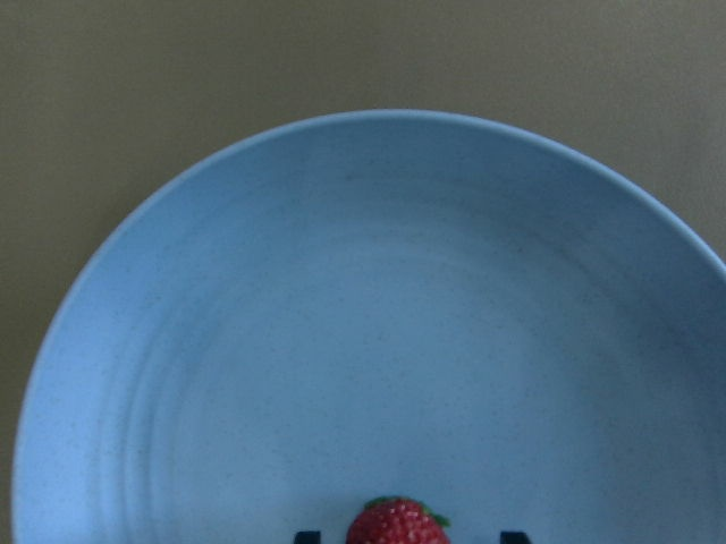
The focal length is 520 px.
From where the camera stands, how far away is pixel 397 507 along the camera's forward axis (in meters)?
0.163

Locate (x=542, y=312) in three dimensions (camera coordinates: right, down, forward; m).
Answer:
(0.055, 0.013, 0.161)

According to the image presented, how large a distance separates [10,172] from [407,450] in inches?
7.06

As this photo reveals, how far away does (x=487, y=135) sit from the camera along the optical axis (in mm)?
142

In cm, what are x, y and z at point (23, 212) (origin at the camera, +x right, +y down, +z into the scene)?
(-12.9, -2.2, 19.8)

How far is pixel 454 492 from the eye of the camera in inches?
6.48

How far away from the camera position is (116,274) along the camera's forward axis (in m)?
0.165

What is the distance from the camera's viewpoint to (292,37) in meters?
0.183

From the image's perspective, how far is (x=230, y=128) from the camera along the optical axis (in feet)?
0.608

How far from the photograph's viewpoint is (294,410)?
0.174m

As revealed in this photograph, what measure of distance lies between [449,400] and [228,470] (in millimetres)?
78

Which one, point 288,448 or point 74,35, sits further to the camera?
point 74,35

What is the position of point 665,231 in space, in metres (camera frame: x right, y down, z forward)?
(0.077, -0.010, 0.135)

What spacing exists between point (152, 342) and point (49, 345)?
0.030 metres

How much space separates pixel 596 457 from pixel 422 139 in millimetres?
108

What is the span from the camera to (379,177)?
16.1 centimetres

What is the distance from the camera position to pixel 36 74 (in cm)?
20.0

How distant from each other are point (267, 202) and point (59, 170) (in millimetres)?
89

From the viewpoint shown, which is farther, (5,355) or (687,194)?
(5,355)

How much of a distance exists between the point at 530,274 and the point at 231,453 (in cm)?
11.4

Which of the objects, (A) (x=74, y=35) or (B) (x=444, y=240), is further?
(A) (x=74, y=35)
